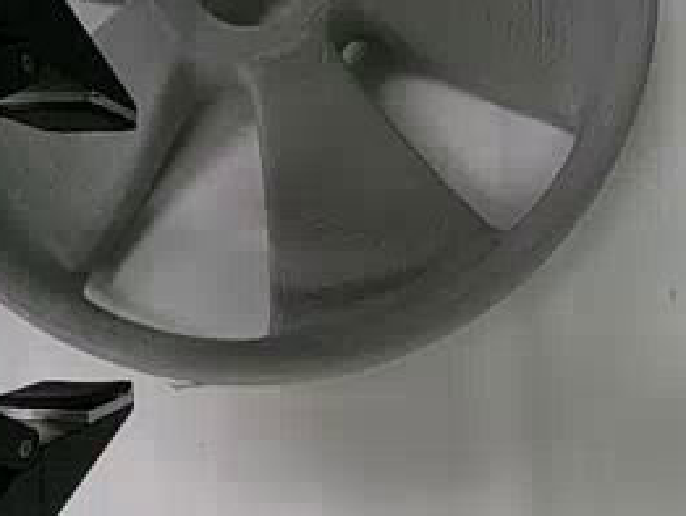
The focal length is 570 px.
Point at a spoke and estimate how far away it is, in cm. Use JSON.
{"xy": [477, 17], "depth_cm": 22.1}
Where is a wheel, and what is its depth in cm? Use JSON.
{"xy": [545, 22], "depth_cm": 21.8}
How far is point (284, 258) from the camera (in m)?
0.217
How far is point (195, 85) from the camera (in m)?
0.217
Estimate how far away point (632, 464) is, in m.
0.217
